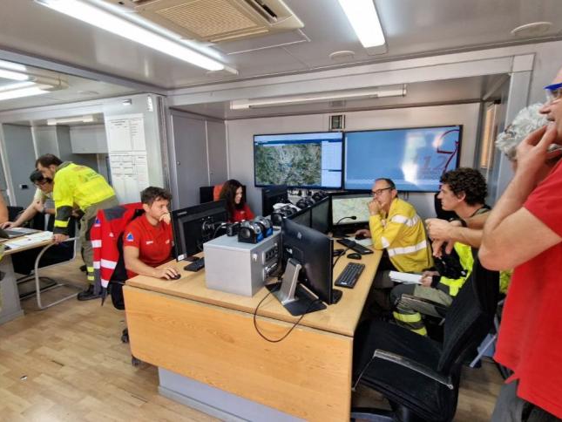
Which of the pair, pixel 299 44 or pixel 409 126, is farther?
pixel 409 126

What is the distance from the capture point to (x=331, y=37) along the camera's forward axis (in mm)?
2153

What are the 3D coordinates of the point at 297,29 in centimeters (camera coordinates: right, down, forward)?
(11, -125, 198)

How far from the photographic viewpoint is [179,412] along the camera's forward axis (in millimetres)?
1795

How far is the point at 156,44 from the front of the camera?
2186mm

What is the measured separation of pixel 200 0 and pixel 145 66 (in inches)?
59.5

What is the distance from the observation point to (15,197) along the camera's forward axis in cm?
502

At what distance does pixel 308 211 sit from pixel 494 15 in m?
1.74

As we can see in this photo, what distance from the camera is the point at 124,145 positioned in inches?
149

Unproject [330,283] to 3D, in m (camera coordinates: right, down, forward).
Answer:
(0.23, 0.35, 1.38)

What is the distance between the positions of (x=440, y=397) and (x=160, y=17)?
243 centimetres

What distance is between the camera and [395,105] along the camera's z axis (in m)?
3.72

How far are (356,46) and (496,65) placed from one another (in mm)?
1143

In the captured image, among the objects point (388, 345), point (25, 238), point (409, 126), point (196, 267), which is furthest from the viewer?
point (409, 126)

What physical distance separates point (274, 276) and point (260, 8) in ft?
5.15

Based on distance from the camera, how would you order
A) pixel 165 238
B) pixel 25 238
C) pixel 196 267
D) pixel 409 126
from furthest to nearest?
pixel 409 126
pixel 25 238
pixel 165 238
pixel 196 267

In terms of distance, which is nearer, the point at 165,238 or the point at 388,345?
the point at 388,345

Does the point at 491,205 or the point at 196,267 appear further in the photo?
the point at 491,205

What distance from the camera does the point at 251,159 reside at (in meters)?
4.72

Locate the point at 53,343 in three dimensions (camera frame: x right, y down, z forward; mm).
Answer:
(-1964, 1146, 2472)

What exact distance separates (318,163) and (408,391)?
3.30 m

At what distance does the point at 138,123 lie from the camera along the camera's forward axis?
3.62 m

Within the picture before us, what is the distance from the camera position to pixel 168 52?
7.65 ft
